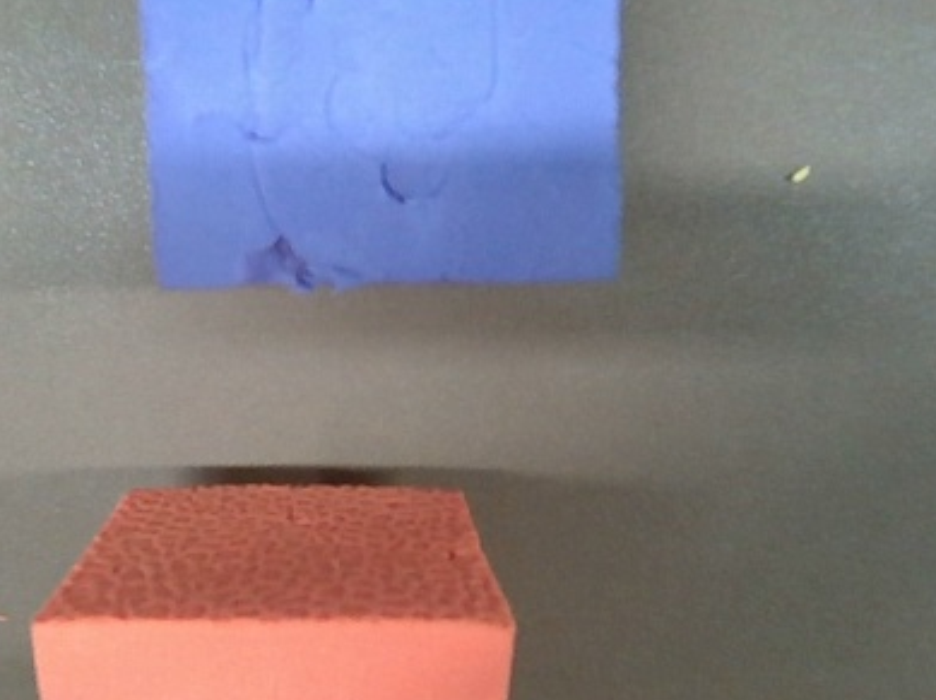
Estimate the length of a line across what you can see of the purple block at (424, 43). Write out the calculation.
Physical span ≈ 5.9 cm
Opposite edges: (145, 51), (616, 39)
Span in the image = √((616 − 145)² + (51 − 39)²) = 471 px
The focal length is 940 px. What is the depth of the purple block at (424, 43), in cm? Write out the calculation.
Depth = focal length × physical span / span in the image = 940 × 5.9 / 471 = 11.8 cm
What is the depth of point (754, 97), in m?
0.174
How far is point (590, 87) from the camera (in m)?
0.118
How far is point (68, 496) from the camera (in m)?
0.190
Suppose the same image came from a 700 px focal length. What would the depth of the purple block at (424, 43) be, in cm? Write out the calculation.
Depth = focal length × physical span / span in the image = 700 × 5.9 / 471 = 8.8 cm
